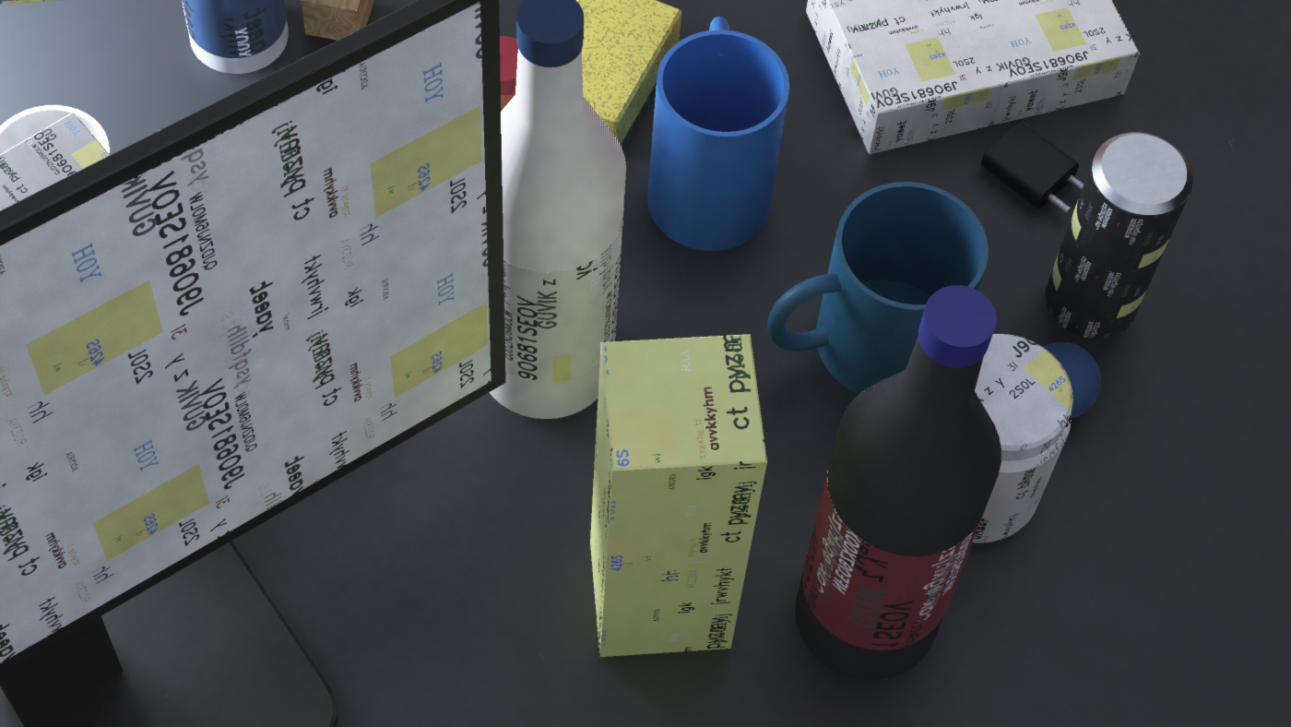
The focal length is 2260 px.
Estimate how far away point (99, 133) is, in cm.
123.6
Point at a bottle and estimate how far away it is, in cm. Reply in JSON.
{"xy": [557, 220], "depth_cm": 108.2}
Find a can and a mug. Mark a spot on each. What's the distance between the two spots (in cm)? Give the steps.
Can: at (1118, 234), depth ≈ 119.4 cm
Mug: at (710, 167), depth ≈ 123.5 cm
Gap in the image plane ≈ 21.8 cm
Depth gap = 123.5 - 119.4 = 4.1 cm
Total distance = √(gap in the image plane² + depth gap²) = √(21.8² + 4.1²) = 22.2 cm
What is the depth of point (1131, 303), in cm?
125.6
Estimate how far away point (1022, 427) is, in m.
1.133
